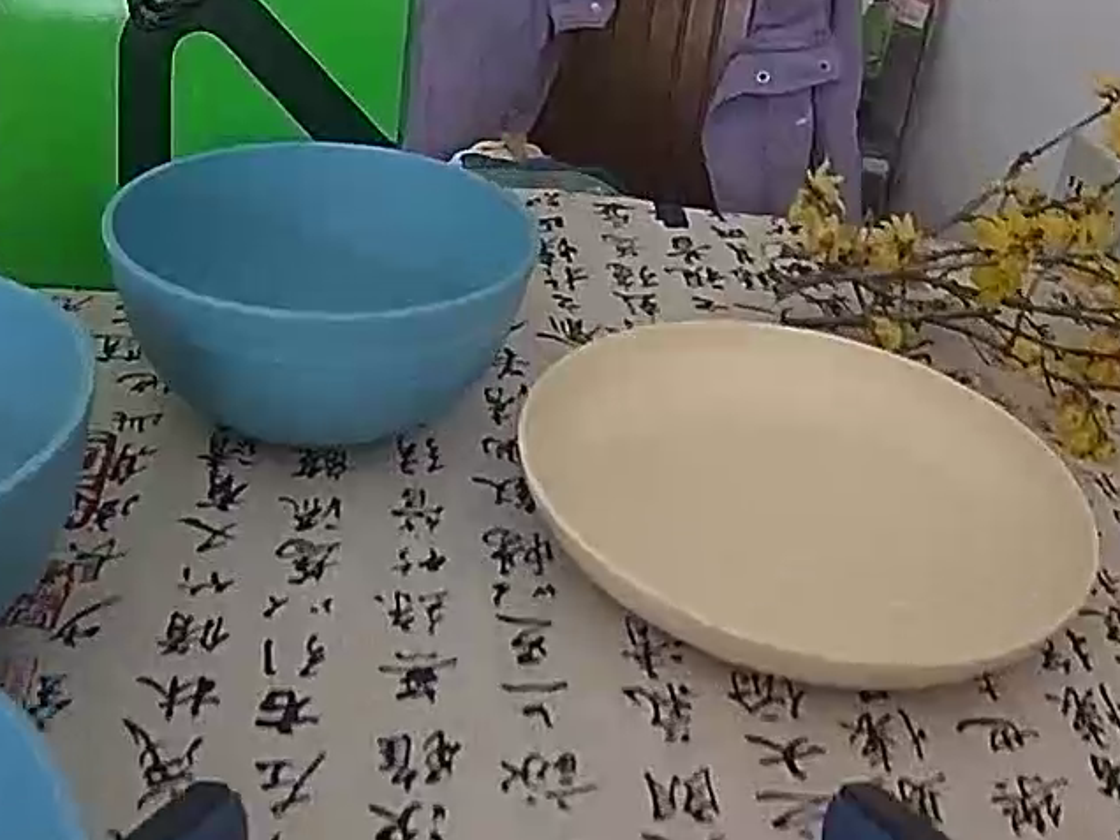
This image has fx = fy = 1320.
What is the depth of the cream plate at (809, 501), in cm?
40.9
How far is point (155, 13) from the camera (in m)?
0.443
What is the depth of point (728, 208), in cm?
111.0
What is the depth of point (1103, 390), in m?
0.542
